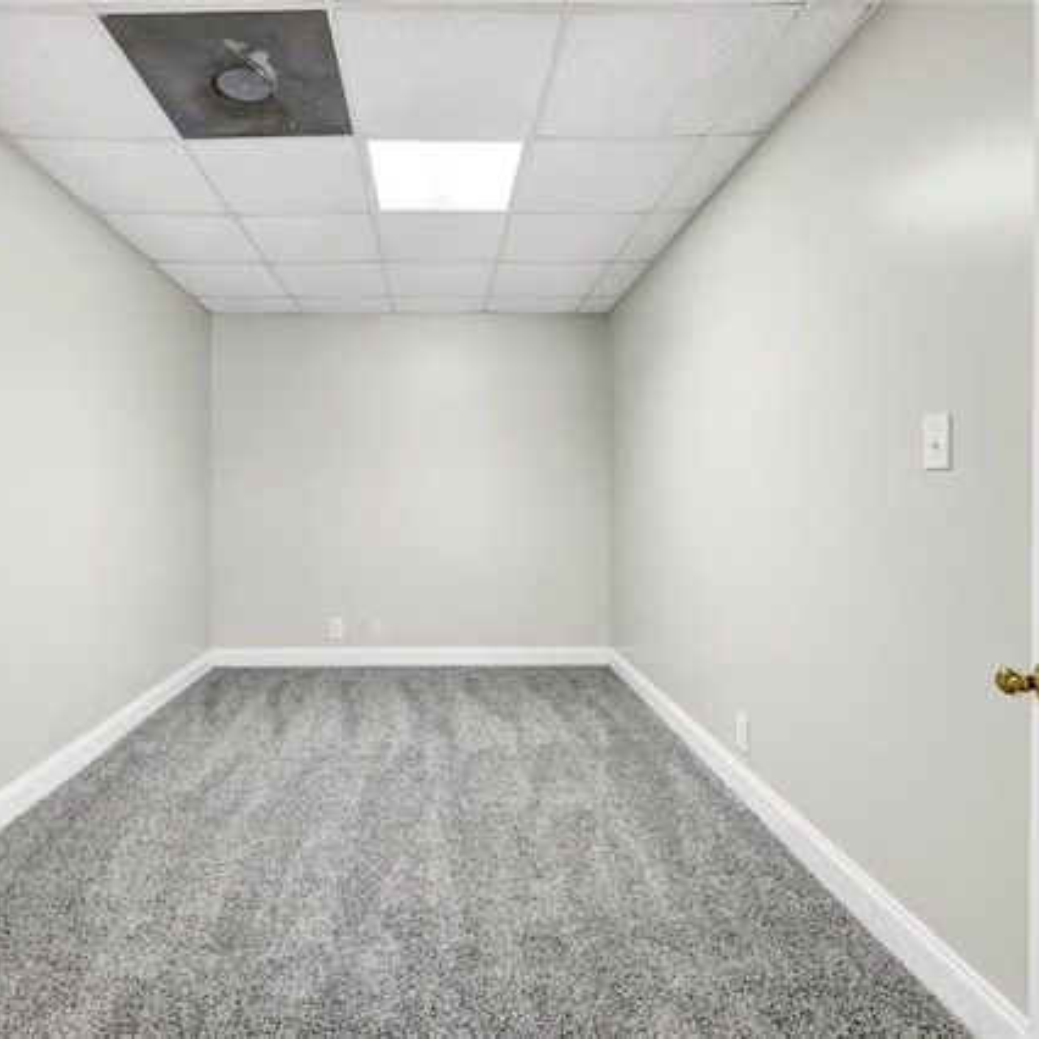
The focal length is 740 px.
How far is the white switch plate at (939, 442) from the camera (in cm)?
160.4
